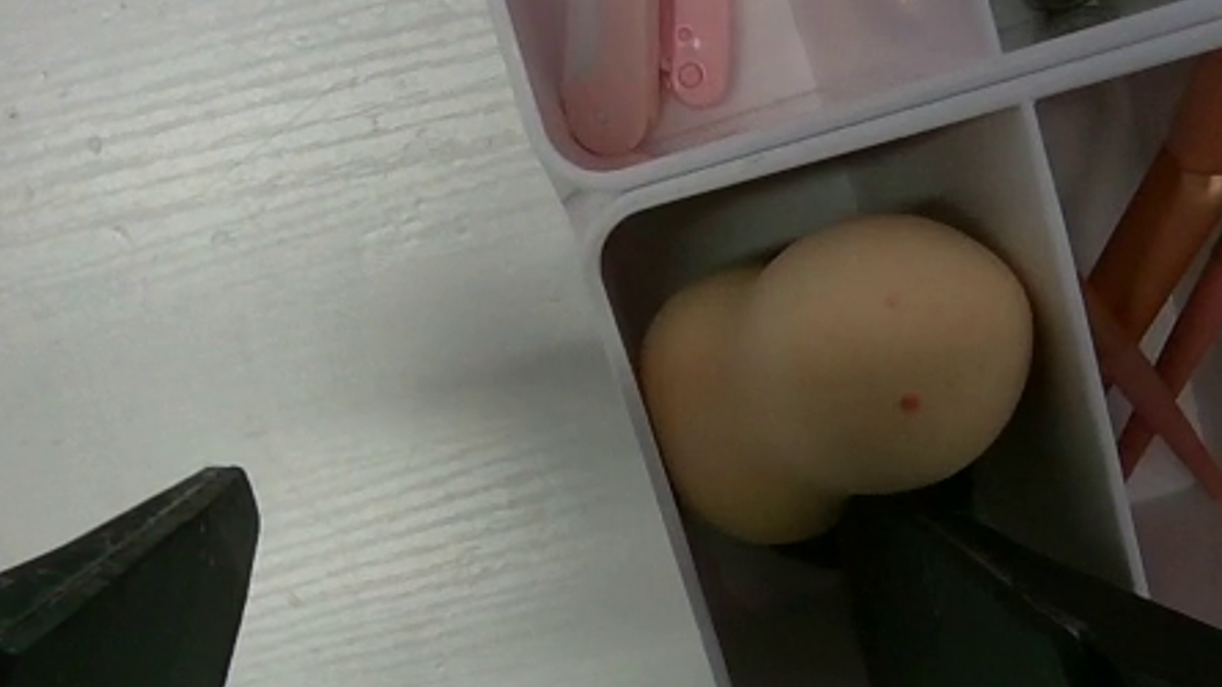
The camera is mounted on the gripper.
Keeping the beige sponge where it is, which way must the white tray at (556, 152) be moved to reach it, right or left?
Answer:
Right.
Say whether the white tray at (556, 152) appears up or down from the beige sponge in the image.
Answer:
Up.
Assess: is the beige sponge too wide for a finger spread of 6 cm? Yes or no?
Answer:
No.
